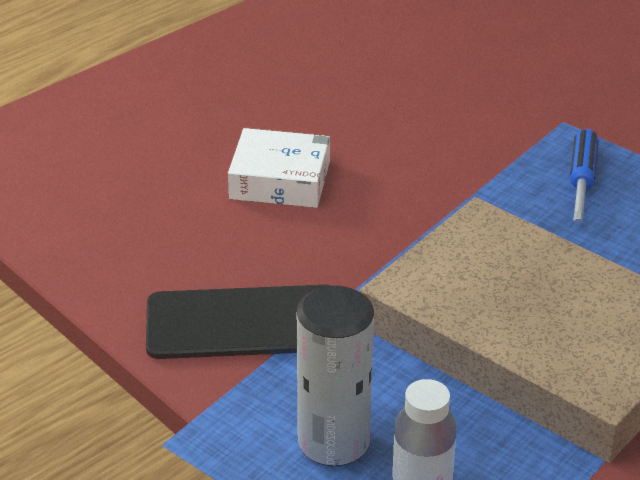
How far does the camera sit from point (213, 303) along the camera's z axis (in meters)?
1.268

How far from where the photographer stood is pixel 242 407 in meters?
1.187

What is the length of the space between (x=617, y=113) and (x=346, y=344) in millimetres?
545

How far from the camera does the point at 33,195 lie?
4.573 feet

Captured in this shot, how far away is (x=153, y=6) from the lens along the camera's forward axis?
130.67 inches

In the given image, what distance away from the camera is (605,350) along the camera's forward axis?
3.872 feet

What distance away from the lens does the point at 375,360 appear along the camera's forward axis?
1.228m

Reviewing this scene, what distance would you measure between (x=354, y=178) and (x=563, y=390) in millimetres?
348

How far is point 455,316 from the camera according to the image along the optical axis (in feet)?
3.969

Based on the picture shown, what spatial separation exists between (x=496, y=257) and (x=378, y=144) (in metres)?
0.234

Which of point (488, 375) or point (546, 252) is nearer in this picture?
point (488, 375)

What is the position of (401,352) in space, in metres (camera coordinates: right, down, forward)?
(0.064, 0.089, 1.235)

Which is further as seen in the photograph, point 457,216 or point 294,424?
point 457,216

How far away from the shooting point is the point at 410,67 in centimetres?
156.0

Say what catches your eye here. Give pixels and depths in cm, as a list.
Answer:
- can [334, 374]: 107.8 cm

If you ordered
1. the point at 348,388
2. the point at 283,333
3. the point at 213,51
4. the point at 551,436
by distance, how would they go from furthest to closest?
the point at 213,51
the point at 283,333
the point at 551,436
the point at 348,388

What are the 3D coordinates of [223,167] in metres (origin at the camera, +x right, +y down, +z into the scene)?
(-0.088, -0.066, 1.427)

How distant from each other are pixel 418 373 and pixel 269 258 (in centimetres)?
18.4
